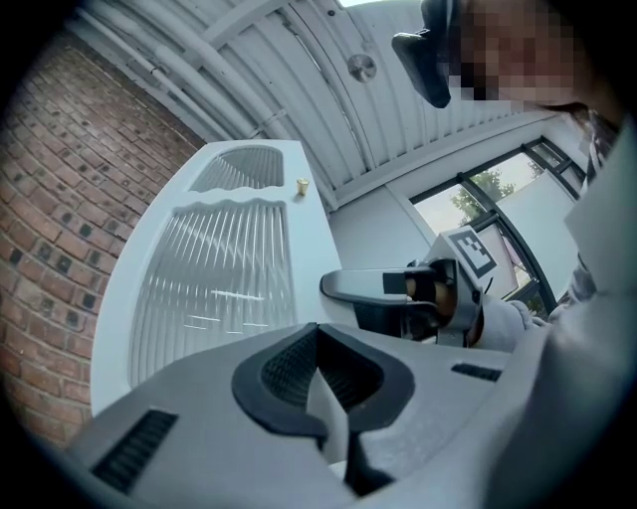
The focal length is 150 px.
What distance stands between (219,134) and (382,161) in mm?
1659

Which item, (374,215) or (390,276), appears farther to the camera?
(374,215)

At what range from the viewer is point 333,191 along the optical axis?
1.771m

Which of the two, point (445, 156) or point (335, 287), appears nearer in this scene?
point (335, 287)

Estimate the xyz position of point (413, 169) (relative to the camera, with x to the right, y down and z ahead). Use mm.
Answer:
(1103, -964, 1433)

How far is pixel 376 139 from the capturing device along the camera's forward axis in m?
1.307

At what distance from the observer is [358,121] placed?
112.7 cm

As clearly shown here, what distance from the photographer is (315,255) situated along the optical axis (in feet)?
0.514

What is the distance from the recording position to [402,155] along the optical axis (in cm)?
146.4

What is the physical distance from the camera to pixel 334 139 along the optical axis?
4.188 ft

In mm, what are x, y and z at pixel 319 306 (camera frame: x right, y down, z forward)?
(2, 50, 135)

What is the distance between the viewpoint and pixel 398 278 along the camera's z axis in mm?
113

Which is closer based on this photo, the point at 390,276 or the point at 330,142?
the point at 390,276

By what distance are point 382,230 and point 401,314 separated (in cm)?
140.4

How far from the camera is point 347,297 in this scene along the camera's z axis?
0.120 m

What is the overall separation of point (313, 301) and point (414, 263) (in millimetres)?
135

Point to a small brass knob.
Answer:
[301,186]

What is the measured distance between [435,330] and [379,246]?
1312 millimetres
